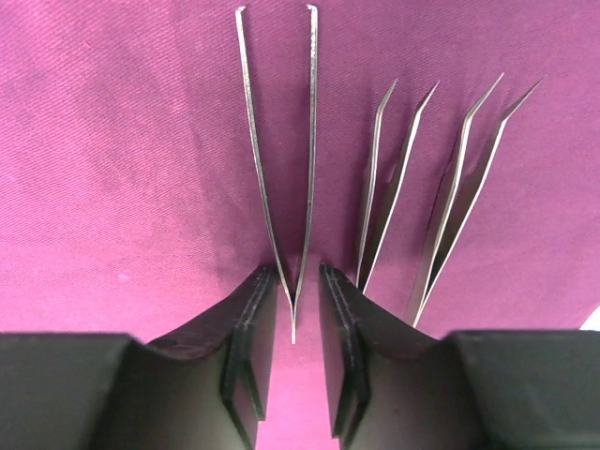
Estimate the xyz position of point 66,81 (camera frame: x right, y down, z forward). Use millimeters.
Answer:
(-59, -36, 93)

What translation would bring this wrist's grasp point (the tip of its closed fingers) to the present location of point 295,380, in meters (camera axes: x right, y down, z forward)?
(0.002, 0.068, 0.054)

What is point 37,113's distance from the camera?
3.86 inches

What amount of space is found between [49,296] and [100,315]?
0.068 feet

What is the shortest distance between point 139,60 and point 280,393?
0.610ft

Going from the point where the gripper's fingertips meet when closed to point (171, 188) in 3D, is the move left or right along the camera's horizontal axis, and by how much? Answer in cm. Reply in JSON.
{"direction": "left", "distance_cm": 3.7}

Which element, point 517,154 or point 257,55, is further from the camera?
point 517,154

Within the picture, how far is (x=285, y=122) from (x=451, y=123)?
0.05 metres

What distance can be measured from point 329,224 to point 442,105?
0.171 feet

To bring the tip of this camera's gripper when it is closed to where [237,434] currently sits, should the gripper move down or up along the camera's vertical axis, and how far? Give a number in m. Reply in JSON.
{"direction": "down", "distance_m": 0.025}

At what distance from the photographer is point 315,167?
11.5 cm

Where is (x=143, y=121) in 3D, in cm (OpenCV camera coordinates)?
(-4.3, -2.8, 10.2)

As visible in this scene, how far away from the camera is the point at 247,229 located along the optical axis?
0.425 ft

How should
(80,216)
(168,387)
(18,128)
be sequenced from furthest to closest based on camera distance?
(80,216)
(18,128)
(168,387)

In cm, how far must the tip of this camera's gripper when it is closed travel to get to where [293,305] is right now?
1.6

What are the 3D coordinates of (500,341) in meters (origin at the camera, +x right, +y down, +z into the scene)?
(0.018, 0.010, 0.032)

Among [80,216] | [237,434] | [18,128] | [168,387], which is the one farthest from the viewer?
[80,216]

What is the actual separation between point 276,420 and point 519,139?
8.38 inches

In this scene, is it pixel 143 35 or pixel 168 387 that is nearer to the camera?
pixel 168 387

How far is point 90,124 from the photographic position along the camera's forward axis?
0.10 meters

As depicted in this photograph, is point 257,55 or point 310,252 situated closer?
point 257,55

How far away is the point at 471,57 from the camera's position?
96mm

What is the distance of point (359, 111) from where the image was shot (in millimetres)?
104

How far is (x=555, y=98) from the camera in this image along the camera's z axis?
10.5cm

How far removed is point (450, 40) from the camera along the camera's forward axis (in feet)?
0.30

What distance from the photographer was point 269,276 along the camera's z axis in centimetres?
13.2

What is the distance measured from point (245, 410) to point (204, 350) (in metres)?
0.03
